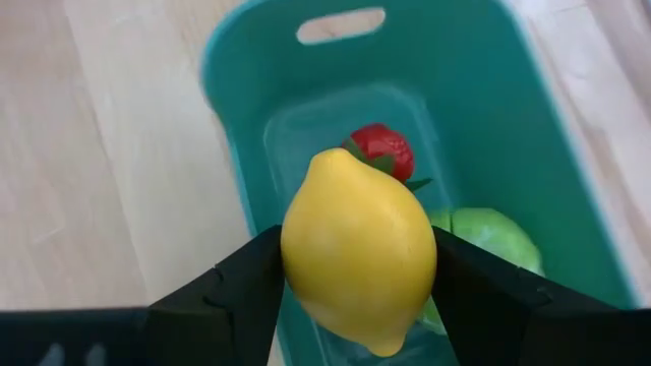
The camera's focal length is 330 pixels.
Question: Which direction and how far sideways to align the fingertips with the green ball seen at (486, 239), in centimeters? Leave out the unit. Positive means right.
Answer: 4.5

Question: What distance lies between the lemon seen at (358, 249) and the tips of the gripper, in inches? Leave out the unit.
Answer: 1.2

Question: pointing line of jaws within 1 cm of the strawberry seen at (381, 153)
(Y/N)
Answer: N

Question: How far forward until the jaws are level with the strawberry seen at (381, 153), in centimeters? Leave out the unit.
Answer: 2.8

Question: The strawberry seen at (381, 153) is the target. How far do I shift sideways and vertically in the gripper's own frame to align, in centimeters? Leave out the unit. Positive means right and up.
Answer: 1.1, 2.4

